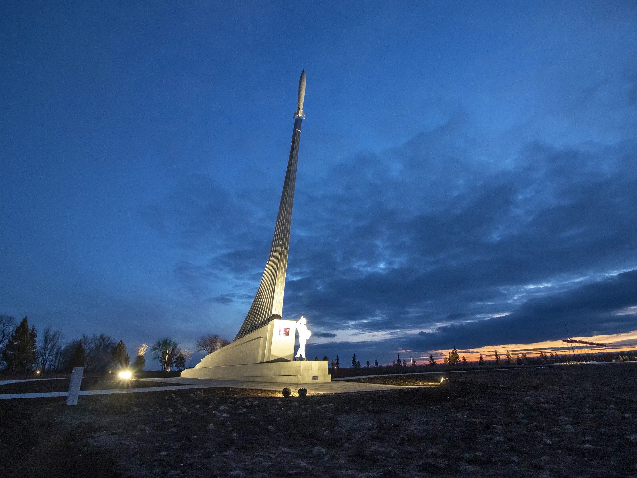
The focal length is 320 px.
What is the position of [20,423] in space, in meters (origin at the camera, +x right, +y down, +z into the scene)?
(-5.43, 3.36, 5.67)

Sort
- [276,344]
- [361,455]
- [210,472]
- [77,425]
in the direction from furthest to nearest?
[276,344], [77,425], [361,455], [210,472]

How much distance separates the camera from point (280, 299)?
24823 millimetres

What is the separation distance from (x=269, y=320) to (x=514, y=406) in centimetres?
1746

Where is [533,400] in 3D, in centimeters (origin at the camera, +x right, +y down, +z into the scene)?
(578, 435, 874)

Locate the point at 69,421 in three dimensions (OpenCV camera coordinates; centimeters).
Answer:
(-488, 357, 612)

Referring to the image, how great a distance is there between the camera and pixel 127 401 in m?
8.89

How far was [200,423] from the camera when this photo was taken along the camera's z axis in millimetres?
6016

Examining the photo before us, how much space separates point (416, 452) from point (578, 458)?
195cm

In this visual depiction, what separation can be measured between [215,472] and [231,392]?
8865 millimetres

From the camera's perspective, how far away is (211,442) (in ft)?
16.0

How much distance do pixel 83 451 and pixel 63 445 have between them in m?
0.50

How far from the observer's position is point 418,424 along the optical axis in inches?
241

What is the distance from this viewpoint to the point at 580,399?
28.4ft

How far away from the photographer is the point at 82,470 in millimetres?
3813

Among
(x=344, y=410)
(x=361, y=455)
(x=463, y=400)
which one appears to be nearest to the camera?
(x=361, y=455)

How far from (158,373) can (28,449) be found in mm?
47353

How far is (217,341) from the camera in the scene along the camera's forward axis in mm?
64017

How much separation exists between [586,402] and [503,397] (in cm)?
194

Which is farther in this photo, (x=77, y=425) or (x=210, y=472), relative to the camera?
(x=77, y=425)

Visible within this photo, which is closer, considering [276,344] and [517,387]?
[517,387]

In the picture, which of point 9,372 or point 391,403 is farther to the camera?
point 9,372

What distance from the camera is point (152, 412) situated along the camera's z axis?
23.2 feet
